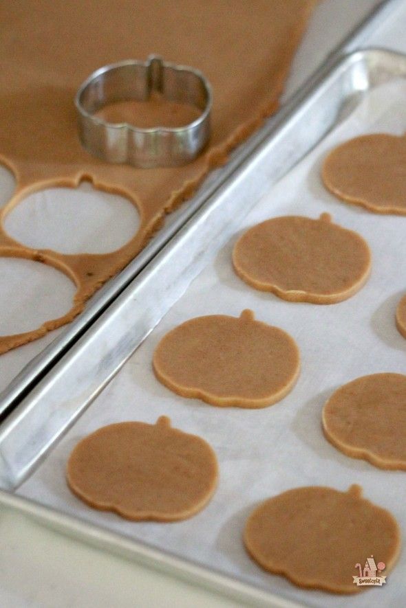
> Can I get the width of the metal pumpkin cookie cutter? A rough figure will do.
Around 0.08 m
> The rolled out cookie dough seen at (321,536) — real length? A rough figure will do.
Around 0.07 m
